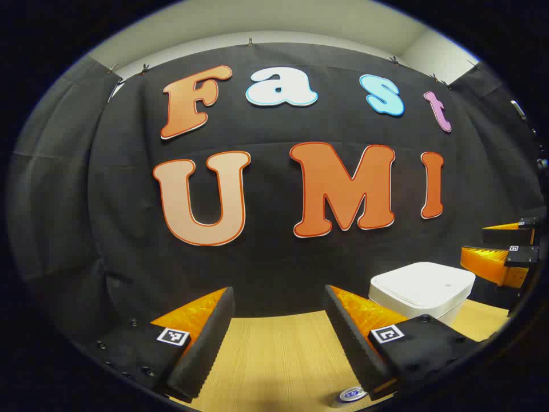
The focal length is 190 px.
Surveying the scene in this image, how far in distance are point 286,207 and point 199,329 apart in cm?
43.8

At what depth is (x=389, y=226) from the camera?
51.1 cm

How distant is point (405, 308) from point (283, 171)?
461 mm

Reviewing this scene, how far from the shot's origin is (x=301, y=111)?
0.51 meters

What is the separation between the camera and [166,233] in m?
0.50

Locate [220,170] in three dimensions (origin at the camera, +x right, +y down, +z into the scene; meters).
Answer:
(-0.152, -0.113, 0.493)

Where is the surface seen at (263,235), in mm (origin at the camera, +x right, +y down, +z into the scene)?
(-31, 93, 499)

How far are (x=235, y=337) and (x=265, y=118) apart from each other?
2.543 feet

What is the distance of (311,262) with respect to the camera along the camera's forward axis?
50.7 centimetres

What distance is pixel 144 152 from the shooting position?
19.67 inches

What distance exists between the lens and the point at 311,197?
19.59 inches

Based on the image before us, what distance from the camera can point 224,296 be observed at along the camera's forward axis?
0.407ft

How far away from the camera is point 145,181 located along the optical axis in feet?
1.62

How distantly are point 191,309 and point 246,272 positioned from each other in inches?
16.99

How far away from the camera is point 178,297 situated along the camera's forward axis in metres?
0.49

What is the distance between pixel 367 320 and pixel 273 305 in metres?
0.52

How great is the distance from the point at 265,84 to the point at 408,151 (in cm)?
55.8

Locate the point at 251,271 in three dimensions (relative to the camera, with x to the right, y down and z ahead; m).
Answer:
(-0.068, 0.218, 0.502)
